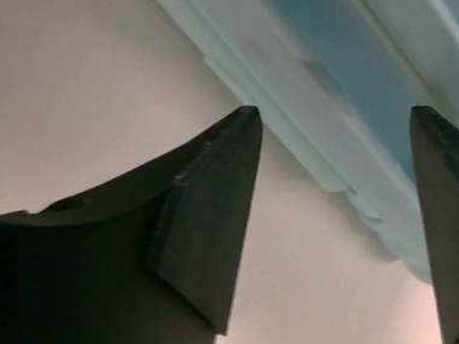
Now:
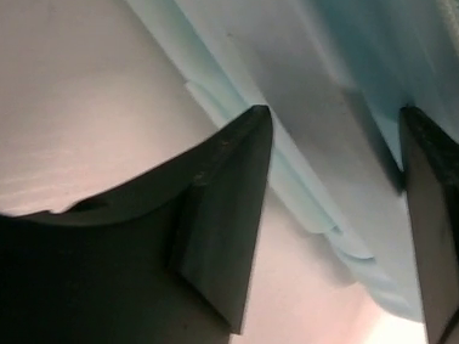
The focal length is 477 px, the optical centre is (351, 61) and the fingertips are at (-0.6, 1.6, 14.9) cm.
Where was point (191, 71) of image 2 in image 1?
[206, 47]
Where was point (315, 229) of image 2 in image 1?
[333, 187]
